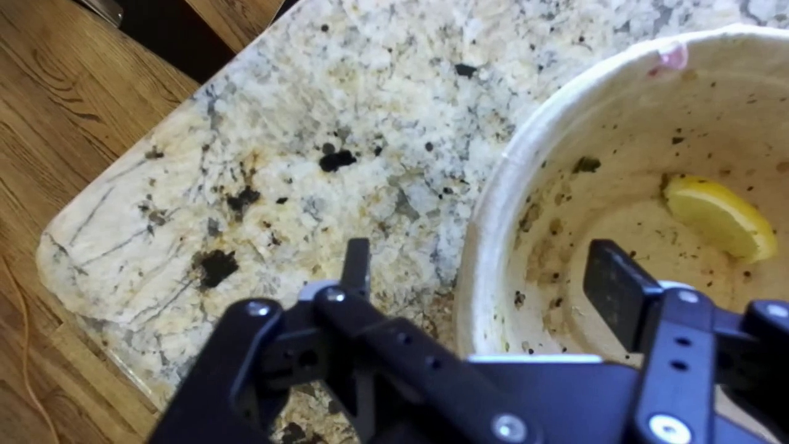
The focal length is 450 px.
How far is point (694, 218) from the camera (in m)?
0.212
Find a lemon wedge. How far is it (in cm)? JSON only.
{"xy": [722, 219], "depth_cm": 20.4}
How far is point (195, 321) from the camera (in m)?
0.222
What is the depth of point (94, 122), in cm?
111.0
